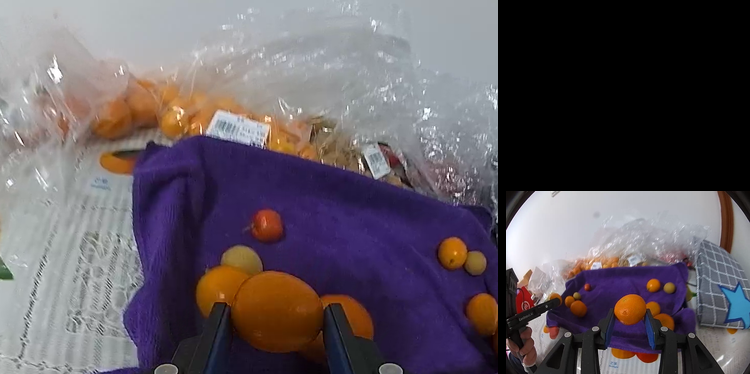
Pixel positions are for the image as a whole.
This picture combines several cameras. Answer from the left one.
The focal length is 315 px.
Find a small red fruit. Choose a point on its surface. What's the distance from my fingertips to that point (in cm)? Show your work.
Where the fingertips would meet: at (277, 312), depth ≈ 13.1 cm
Small red fruit: at (267, 225), depth ≈ 21.6 cm
Ahead = object depth − fingertip depth = 21.6 − 13.1 = 8.5 cm
Right of the fingertips ≈ -0.7 cm
Down from the fingertips ≈ -3.8 cm
Straight-line distance = √(ahead² + right² + down²) = √(8.5² + (-0.7)² + (-3.8)²) = 9.3 cm
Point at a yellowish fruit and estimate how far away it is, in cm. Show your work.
Pixel: (242, 259)
Edge pixels: (224, 252), (262, 265)
Size in the image = √((262 − 224)² + (265 − 252)²) = 40 px
Physical size ≈ 2.3 cm
Distance from the camera = focal length × physical size / size in the image = 315 × 2.3 / 40 = 18.1 cm
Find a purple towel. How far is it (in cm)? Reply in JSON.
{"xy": [334, 204], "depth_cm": 28.4}
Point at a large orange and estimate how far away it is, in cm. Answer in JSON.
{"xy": [272, 296], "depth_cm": 11.0}
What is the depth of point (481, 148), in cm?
32.8
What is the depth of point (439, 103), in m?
0.340
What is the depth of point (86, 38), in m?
0.264
